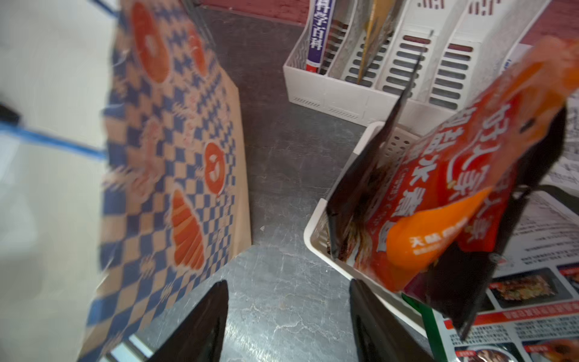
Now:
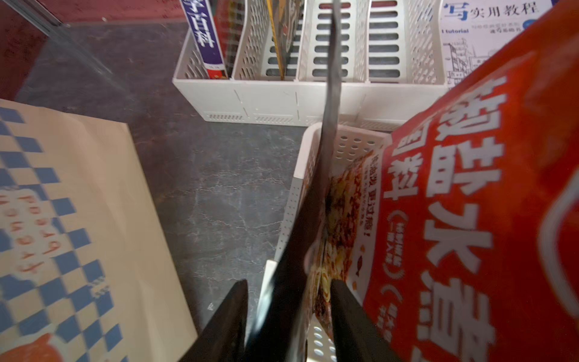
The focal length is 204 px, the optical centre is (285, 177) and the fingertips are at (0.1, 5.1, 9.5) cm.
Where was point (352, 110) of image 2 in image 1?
[408, 123]
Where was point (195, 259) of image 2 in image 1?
[258, 194]
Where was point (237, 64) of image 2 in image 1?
[332, 66]
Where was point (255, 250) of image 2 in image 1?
[304, 201]
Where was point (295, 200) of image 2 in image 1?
[347, 167]
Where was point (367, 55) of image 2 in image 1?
[432, 85]
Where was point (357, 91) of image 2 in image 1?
[417, 108]
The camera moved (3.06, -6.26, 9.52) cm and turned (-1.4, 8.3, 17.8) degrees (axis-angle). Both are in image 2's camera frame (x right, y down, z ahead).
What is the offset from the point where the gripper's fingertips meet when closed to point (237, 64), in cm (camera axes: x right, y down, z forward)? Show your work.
Same point in image 1: (332, 66)
Lens distortion: small, but non-square pixels can throw off triangulation
Depth ≈ 26.2 cm
Right of the camera ≈ -6.2 cm
Down from the camera ≈ -13.5 cm
From the fingertips = (right, down, depth) - fingertips = (-6.2, -13.5, 26.2) - (0.1, 5.1, 9.5) = (-6.3, -18.6, 16.7) cm
Between the fingers? no
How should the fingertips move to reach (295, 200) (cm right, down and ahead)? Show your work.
Same point in image 1: (347, 167)
Lens distortion: small
Corrected for the turn = (347, 167) rotated by (1.4, -8.3, -17.8) degrees = (310, 149)
Disparity in y = 149 - 200 = -51 px
Pixels from centre = 149 - 177 = -28 px
Depth = (focal length * move down - pixels from centre * move ahead) / disparity = (204 * (-6.26) - (-28) * 9.52) / (-51) = (-1277.04 - (-266.56)) / (-51) = -1010.48 / (-51) = 19.8 cm
Right of the camera = (x - centre x) * depth / focal length = (295 - 285) * 19.8 / 204 = 1.0 cm
Down from the camera = (y - centre y) * depth / focal length = (200 - 177) * 19.8 / 204 = 2.2 cm
From the fingertips = (right, down, depth) - fingertips = (1.0, 2.2, 19.8) - (0.1, 5.1, 9.5) = (0.9, -2.9, 10.3) cm
Between the fingers? no
